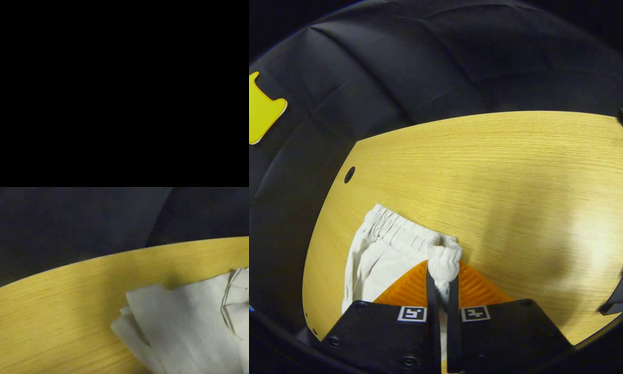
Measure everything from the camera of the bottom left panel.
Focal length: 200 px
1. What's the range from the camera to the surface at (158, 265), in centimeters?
It's about 18.1 centimeters away.
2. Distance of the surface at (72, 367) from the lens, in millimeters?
It's about 130 millimeters away.
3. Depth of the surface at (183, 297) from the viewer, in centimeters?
The depth is 15.5 centimeters.
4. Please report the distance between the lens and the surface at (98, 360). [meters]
I'd estimate 0.134 meters.
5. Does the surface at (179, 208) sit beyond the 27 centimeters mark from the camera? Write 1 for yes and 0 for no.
1
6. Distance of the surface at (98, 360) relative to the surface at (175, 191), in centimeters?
Straight line: 58.3 centimeters.
